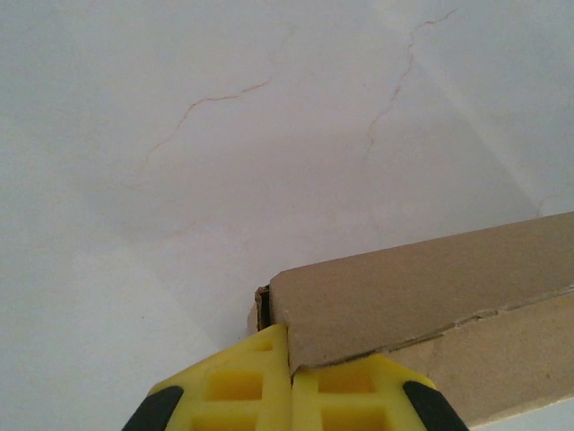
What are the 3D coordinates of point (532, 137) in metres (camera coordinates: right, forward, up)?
(0.236, 0.337, 0.074)

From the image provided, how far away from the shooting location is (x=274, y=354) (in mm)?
76

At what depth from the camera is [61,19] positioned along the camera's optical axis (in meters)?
0.31

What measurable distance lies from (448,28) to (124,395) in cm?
43.9

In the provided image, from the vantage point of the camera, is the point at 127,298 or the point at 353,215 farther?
the point at 353,215

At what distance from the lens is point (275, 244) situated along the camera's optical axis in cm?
27.3

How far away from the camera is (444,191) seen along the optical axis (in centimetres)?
30.6

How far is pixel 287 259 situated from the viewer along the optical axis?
10.68 inches

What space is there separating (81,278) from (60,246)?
0.03 m

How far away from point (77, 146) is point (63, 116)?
0.101 feet

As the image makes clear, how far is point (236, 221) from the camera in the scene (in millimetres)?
275

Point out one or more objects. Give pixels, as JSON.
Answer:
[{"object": "box", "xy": [431, 296]}]

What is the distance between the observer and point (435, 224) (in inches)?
11.65

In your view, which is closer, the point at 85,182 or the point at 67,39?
the point at 85,182

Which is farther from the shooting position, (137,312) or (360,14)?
(360,14)

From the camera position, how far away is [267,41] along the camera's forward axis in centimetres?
33.0

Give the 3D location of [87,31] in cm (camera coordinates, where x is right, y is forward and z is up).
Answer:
(-17.7, 30.8, 16.2)

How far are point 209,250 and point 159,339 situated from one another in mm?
70
